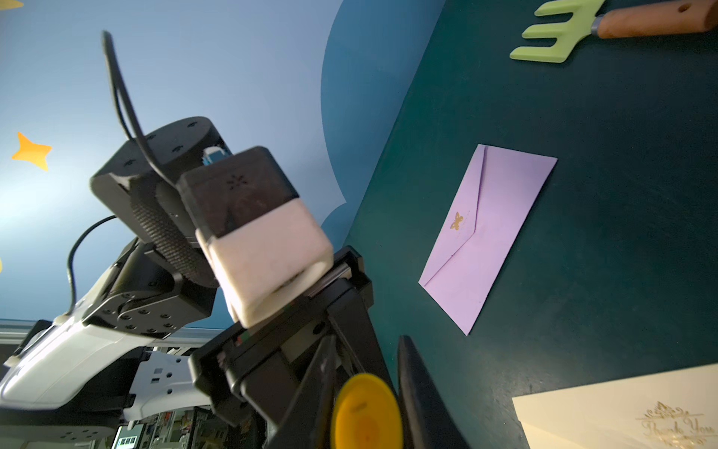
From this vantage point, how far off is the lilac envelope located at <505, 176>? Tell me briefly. The camera is separated from the lilac envelope located at <505, 176> by 32.4 centimetres.
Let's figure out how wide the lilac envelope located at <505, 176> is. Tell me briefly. The estimated width of the lilac envelope located at <505, 176> is 10.2 centimetres.
